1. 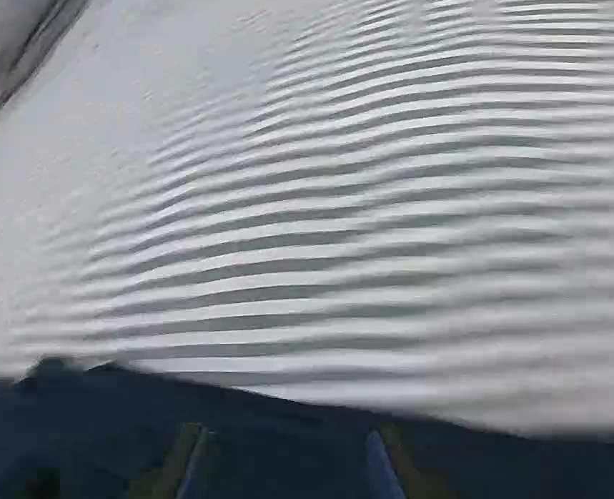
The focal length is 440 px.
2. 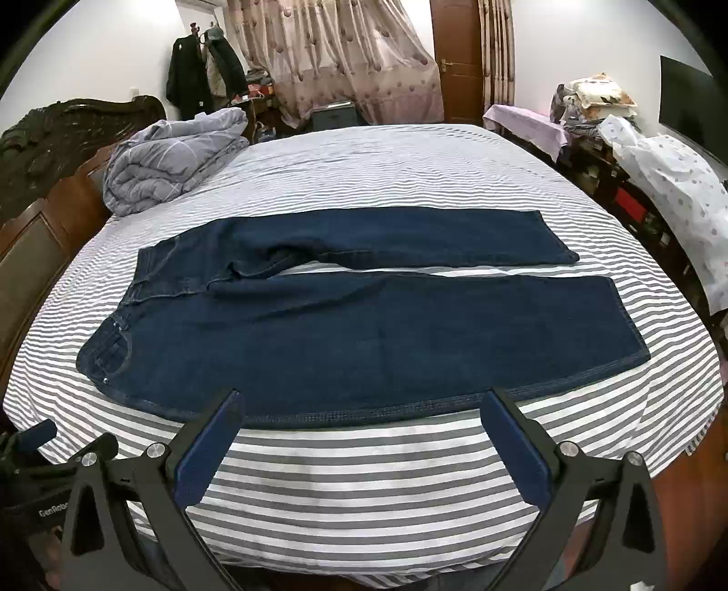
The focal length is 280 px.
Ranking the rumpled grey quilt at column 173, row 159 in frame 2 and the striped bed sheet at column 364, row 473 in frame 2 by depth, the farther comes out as the rumpled grey quilt.
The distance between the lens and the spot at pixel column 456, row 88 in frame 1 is 28 centimeters.
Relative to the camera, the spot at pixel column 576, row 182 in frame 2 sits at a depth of 149 centimeters.
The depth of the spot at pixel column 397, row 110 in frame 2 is 272 centimeters.
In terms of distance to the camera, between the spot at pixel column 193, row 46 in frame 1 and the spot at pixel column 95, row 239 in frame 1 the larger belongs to the spot at pixel column 193, row 46 in frame 1.
